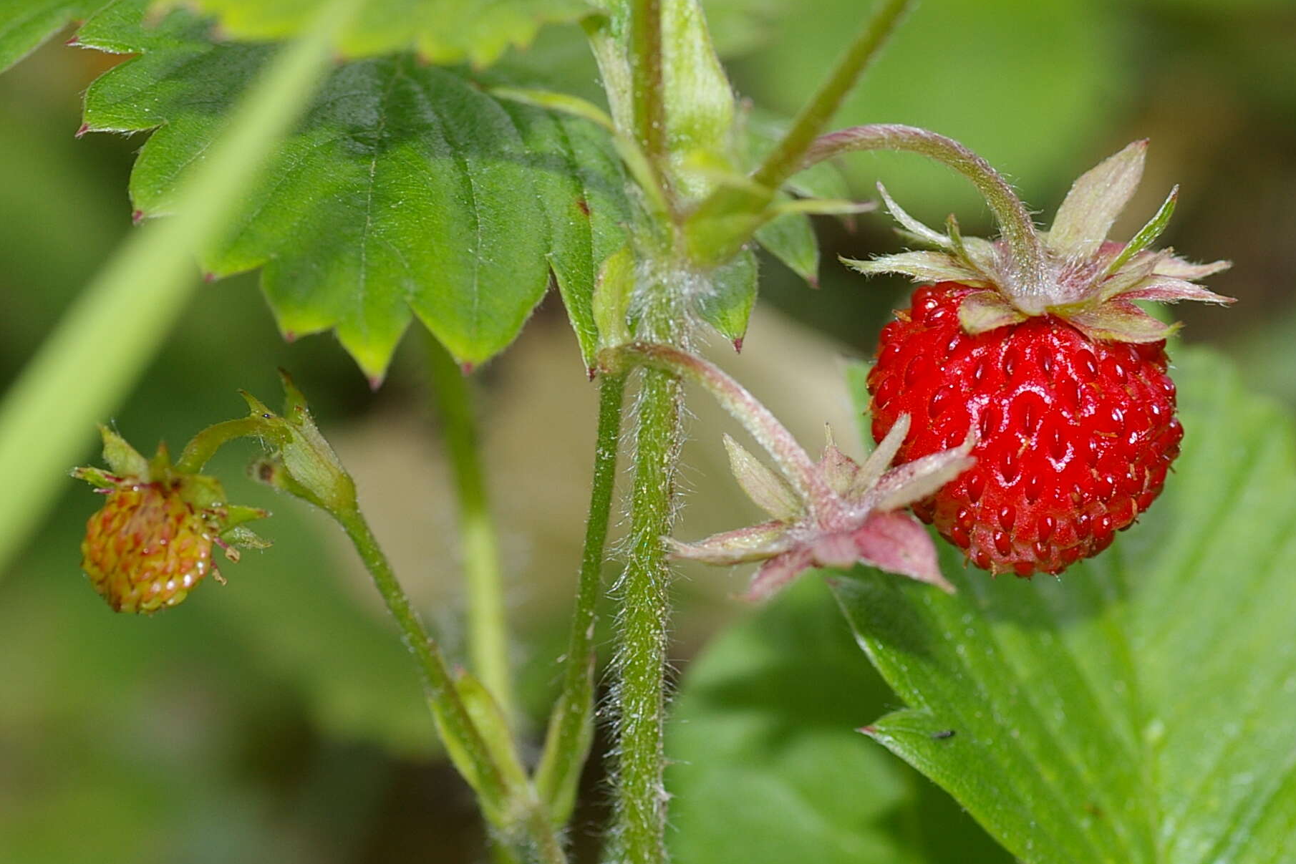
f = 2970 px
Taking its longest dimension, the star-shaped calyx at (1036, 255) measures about 1.7 centimeters.
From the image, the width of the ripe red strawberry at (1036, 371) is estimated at 1.1 centimeters.
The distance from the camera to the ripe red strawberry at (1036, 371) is 11.2 centimeters.
